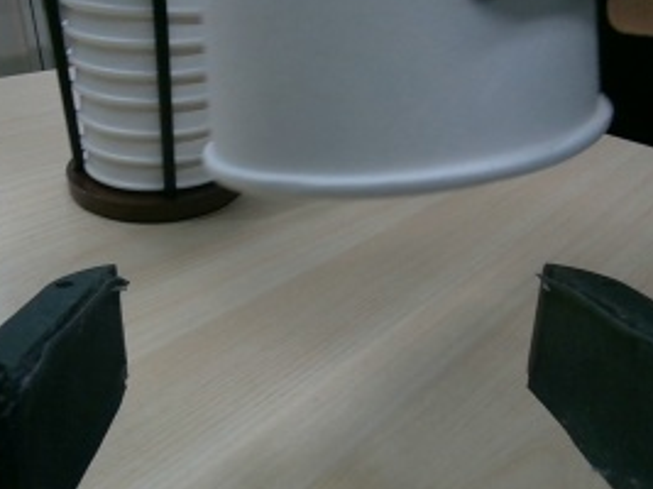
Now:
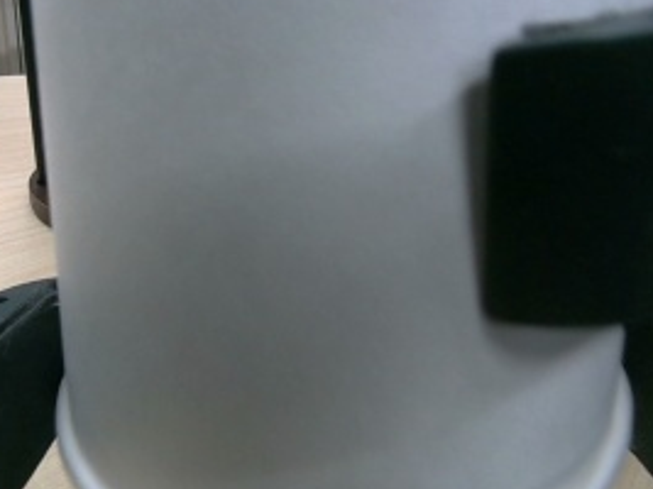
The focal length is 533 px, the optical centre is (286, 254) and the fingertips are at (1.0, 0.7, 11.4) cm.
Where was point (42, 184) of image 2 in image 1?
[80, 169]
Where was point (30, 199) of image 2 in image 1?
[69, 187]
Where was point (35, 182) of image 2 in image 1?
[72, 170]
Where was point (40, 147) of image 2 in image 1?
[76, 137]
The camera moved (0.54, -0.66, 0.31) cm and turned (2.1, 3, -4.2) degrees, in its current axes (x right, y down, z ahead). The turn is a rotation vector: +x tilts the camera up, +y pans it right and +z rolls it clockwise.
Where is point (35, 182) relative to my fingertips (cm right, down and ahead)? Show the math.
In image 1: (72, 170)
Lens distortion: small, but there's too little parallax to triangulate reliably
Depth by eye ≈ 29.5 cm
Right of the camera = (x - centre x) * depth / focal length = (35 - 286) * 29.5 / 533 = -13.9 cm
Down from the camera = (y - centre y) * depth / focal length = (182 - 254) * 29.5 / 533 = -4.0 cm
Offset = (right, down, depth) - fingertips = (-13.9, -4.0, 29.5) - (1.0, 0.7, 11.4) = (-14.9, -4.7, 18.1) cm
Between the fingers? no
